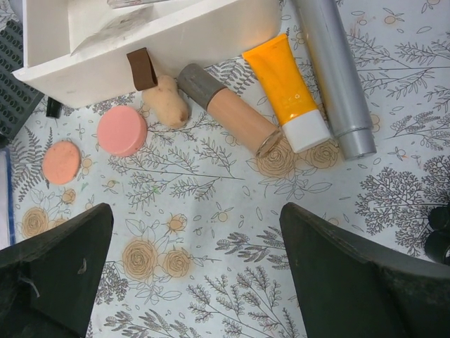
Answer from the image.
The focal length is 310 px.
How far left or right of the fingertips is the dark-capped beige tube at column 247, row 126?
It's 46 mm right.

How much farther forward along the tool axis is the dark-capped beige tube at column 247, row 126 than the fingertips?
Approximately 125 mm.

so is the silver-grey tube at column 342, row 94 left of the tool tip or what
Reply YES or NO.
NO

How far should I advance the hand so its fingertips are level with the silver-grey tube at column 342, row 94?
Close to 129 mm.

